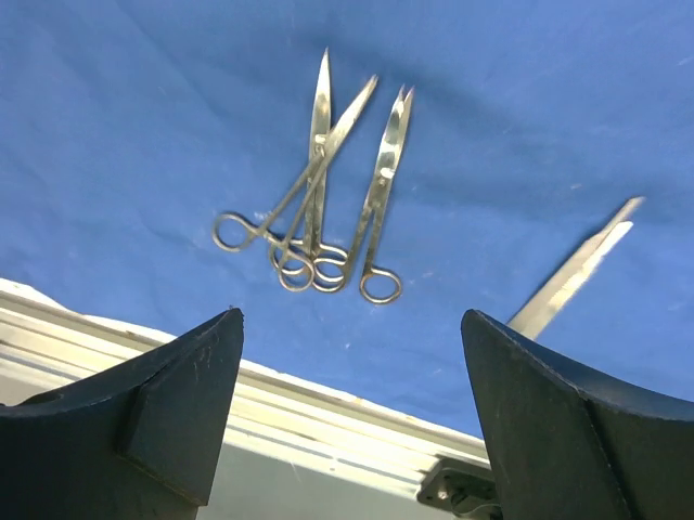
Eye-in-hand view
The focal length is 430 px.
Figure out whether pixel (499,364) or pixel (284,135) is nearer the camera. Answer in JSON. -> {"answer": "pixel (499,364)"}
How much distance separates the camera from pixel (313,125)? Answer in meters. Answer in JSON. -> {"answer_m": 0.21}
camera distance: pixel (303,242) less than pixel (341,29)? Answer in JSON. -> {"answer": false}
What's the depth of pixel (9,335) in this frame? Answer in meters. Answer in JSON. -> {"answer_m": 0.35}
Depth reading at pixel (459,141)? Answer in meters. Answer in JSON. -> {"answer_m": 0.21}
